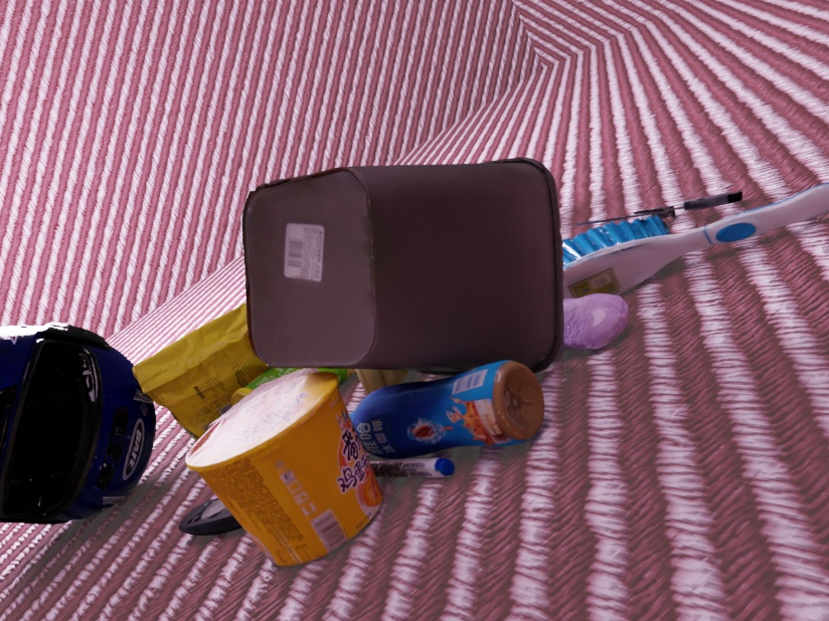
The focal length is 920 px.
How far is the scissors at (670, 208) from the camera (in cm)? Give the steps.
Edges: (581, 225), (743, 193)
True span parallel to the image plane ≈ 17.1 cm
Span in the image = √((743 - 581)² + (225 - 193)²) = 165 px
Depth = focal length · true span / span in the image = 920 · 17.1 / 165 = 95.3 cm
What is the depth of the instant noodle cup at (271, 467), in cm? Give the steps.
Edges: (240, 400), (359, 532)
True span parallel to the image plane ≈ 14.4 cm
Span in the image = √((359 - 240)² + (532 - 400)²) = 178 px
Depth = focal length · true span / span in the image = 920 · 14.4 / 178 = 74.4 cm
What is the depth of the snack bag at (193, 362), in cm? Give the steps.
Edges: (134, 374), (246, 308)
True span parallel to the image plane ≈ 15.9 cm
Span in the image = √((246 - 134)² + (374 - 308)²) = 130 px
Depth = focal length · true span / span in the image = 920 · 15.9 / 130 = 112.5 cm
